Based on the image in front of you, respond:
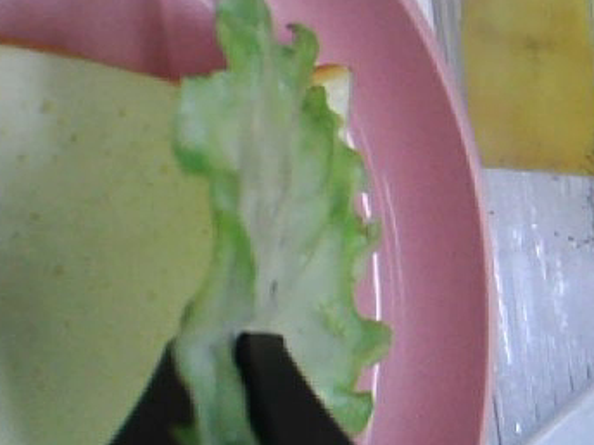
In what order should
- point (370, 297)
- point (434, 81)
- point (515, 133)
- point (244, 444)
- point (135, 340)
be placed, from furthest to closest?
1. point (515, 133)
2. point (370, 297)
3. point (434, 81)
4. point (135, 340)
5. point (244, 444)

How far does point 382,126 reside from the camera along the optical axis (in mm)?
194

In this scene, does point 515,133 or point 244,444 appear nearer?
point 244,444

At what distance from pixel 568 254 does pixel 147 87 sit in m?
0.14

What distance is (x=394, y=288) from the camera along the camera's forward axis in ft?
0.69

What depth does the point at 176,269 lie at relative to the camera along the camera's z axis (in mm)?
143

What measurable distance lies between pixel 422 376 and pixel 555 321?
60 mm

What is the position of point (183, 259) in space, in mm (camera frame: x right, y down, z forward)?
(-19, 6, 144)

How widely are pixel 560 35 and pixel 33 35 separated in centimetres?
12.9

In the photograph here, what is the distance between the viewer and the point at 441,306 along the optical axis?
21.0cm

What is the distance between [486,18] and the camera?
22.8 centimetres

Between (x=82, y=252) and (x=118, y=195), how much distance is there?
11 mm

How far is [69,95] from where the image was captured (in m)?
0.13

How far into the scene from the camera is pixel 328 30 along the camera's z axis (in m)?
0.18

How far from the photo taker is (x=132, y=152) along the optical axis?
0.447ft

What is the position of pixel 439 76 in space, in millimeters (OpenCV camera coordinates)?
(31, -32, 186)

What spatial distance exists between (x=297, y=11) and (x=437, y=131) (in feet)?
0.14

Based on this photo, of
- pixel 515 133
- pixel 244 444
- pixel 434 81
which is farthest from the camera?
pixel 515 133

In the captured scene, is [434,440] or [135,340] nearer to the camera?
[135,340]

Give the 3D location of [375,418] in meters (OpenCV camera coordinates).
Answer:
(0.019, 0.047, 0.213)

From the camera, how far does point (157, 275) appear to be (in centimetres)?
14.0

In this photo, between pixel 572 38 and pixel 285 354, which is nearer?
pixel 285 354
